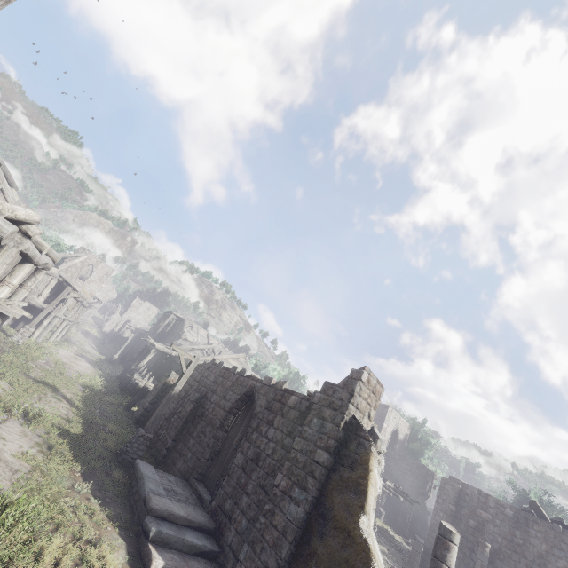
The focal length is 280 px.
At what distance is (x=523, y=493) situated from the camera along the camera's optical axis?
29.2 m

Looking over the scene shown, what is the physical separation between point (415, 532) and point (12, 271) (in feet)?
128

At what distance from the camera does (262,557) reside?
7035 millimetres

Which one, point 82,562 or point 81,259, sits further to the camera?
point 81,259

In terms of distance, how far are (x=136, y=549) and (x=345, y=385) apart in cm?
690

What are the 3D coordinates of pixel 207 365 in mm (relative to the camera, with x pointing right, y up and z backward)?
(-4549, -4812, -16828)

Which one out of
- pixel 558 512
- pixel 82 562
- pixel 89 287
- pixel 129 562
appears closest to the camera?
pixel 82 562

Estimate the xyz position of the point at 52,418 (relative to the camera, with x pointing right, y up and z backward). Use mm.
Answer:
(-8668, -5041, -10648)

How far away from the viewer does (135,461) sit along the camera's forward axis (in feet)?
37.3

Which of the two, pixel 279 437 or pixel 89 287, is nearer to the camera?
pixel 279 437

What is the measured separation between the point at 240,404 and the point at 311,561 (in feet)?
21.3

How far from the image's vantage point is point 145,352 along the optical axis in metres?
28.9

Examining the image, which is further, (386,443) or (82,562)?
(386,443)

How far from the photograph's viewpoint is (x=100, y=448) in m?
10.9

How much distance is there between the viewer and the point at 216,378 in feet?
48.9

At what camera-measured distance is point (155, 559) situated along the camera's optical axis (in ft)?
21.7

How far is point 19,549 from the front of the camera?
4891 millimetres

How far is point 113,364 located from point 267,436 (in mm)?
39007

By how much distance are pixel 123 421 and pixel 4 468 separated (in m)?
10.4

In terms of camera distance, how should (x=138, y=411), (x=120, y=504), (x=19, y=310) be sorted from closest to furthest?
(x=120, y=504)
(x=19, y=310)
(x=138, y=411)

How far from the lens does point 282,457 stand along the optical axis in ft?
29.4

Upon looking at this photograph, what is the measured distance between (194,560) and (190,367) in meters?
6.80

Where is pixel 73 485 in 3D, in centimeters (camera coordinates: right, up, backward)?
(-594, -566, -800)
